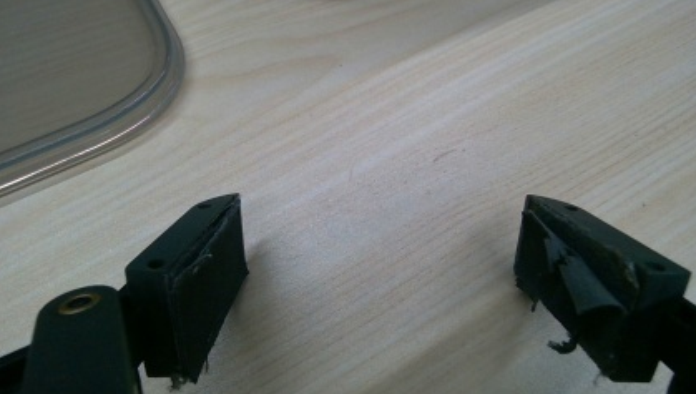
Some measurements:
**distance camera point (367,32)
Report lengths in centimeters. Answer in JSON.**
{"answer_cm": 15.0}

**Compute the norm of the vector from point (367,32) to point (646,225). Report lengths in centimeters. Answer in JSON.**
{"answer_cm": 12.0}

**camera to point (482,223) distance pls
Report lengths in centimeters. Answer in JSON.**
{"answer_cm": 10.8}

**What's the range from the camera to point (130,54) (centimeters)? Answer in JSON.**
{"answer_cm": 14.2}

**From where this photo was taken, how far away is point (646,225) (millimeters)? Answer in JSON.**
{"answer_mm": 107}

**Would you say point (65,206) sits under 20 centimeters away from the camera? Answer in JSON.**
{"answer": true}

